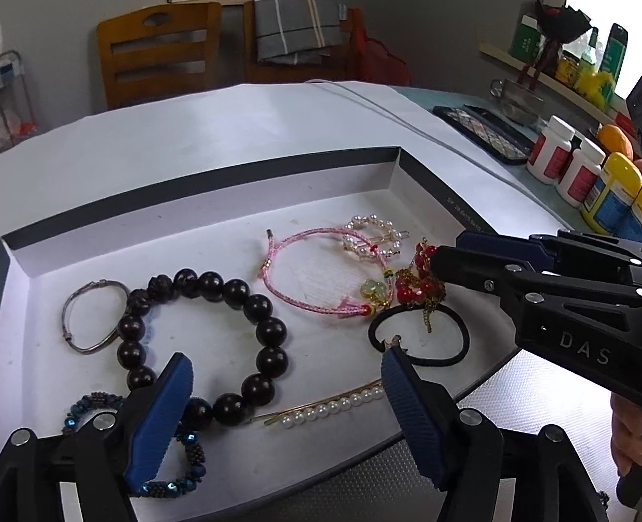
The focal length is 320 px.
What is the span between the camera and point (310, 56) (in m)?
0.917

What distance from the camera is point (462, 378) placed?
0.153 m

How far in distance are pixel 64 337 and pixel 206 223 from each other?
11.5 cm

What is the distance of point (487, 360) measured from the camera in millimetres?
162

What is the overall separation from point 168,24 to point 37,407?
1085mm

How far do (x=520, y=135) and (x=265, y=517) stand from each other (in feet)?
2.053

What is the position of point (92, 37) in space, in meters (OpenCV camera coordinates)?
(-0.714, -0.754, 0.642)

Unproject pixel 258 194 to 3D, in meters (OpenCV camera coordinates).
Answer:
(-0.041, -0.044, 0.206)

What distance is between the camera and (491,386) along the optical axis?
154mm

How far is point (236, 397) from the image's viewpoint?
0.119 metres

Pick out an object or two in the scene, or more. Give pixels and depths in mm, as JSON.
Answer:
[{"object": "red-and-gold bead ornament", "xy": [418, 285], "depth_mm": 179}, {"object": "white-covered tabletop", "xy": [195, 124], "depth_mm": 313}]

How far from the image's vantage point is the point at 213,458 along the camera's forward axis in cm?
10.9

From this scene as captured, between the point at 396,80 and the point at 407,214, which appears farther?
the point at 396,80

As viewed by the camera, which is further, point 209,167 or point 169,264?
point 209,167

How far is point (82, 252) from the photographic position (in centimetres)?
16.1

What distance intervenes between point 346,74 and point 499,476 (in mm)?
1186

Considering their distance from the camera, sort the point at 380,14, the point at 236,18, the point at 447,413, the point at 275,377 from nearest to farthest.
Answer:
1. the point at 447,413
2. the point at 275,377
3. the point at 236,18
4. the point at 380,14

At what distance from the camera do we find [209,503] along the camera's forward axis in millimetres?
95
